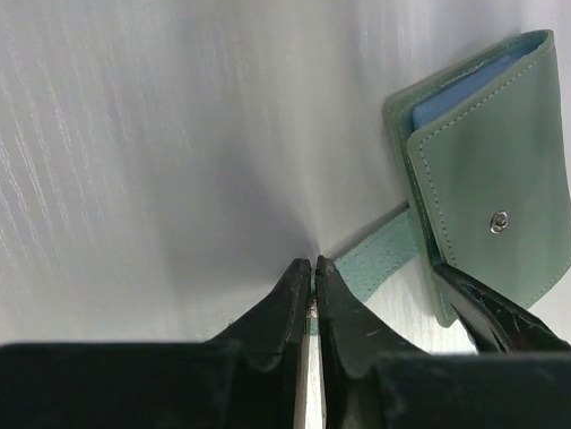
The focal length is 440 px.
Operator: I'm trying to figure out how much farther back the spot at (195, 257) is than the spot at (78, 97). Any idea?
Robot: approximately 1 in
